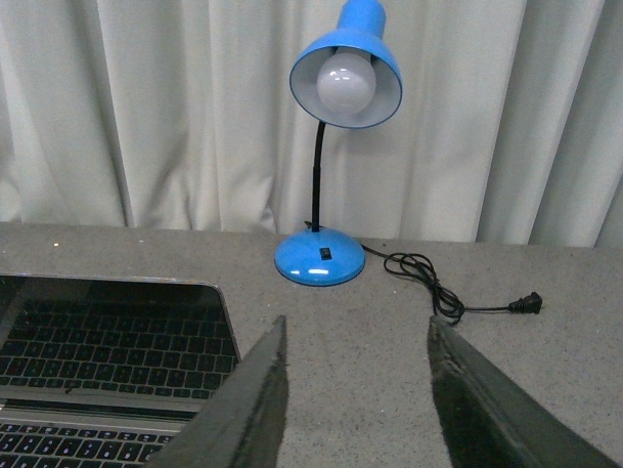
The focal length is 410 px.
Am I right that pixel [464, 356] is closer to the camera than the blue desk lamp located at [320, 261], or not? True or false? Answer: True
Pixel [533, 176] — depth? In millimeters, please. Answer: Roughly 614 mm.
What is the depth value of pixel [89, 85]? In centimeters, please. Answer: 59.9 cm or so.
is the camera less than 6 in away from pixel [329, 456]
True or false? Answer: False
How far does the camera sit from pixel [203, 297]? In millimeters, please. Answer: It's 236 mm away.
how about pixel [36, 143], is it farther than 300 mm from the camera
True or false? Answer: True
